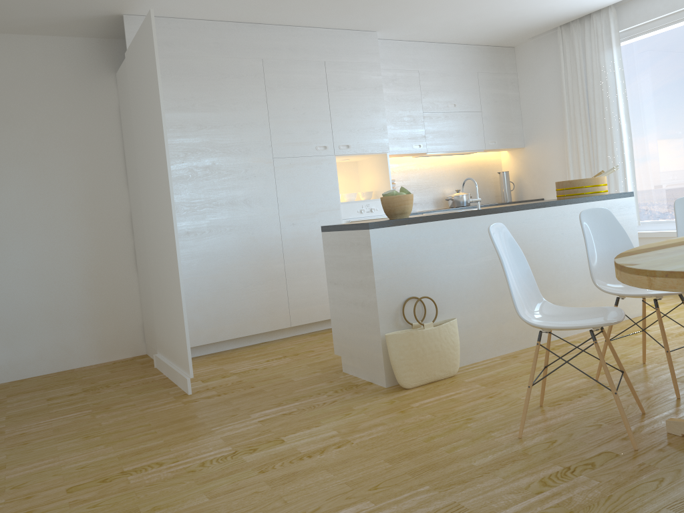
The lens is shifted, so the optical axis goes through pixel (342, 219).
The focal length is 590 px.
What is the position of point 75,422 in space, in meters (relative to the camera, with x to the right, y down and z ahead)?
(-1.51, 1.15, 3.35)

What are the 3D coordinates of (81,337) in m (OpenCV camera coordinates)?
(-2.12, 0.96, 4.81)

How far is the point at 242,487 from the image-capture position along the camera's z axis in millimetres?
2296

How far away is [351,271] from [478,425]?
1.25 meters

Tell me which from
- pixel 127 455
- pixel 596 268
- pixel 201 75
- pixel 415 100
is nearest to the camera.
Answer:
pixel 127 455

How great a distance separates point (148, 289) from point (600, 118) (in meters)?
4.48

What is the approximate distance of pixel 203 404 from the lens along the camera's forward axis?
3432 mm

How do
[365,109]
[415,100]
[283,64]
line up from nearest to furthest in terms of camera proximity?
[283,64] → [365,109] → [415,100]

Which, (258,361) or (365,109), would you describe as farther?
(365,109)

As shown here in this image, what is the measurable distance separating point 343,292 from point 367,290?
1.00 feet

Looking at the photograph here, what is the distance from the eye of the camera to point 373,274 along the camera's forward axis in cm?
337

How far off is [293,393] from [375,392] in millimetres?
496

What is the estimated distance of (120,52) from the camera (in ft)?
16.6

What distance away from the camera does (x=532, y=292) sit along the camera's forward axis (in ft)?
9.04

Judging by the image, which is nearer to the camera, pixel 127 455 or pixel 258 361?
pixel 127 455

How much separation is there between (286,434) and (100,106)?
3.41 meters

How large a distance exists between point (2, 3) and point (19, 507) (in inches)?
131

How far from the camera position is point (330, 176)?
209 inches

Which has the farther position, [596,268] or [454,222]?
[454,222]

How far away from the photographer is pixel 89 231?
16.0 ft

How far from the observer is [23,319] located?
182 inches

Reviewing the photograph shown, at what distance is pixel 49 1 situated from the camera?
4.11 metres

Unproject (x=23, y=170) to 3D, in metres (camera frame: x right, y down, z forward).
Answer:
(-2.51, -0.38, 4.67)
